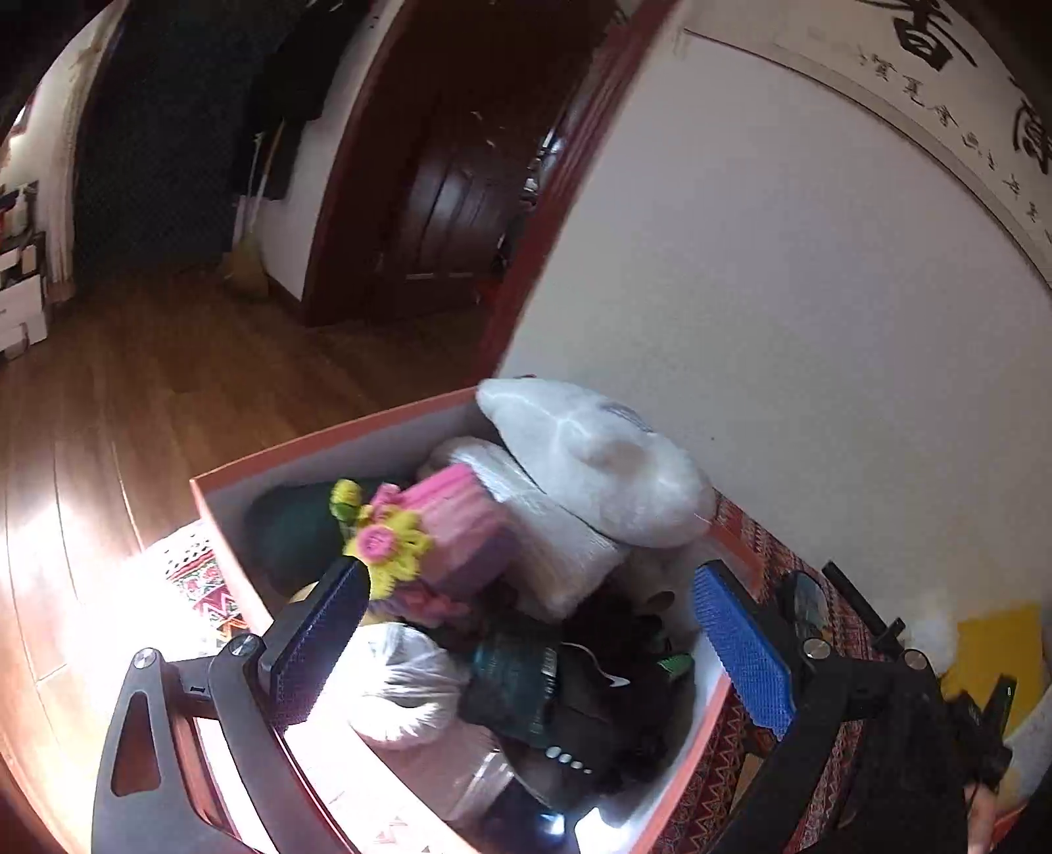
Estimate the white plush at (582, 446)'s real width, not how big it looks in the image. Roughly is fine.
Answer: roughly 0.08 m
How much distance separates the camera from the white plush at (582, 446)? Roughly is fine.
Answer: roughly 0.24 m
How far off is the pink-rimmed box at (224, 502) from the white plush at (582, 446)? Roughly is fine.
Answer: roughly 0.21 m
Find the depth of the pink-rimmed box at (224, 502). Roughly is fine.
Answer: roughly 0.18 m
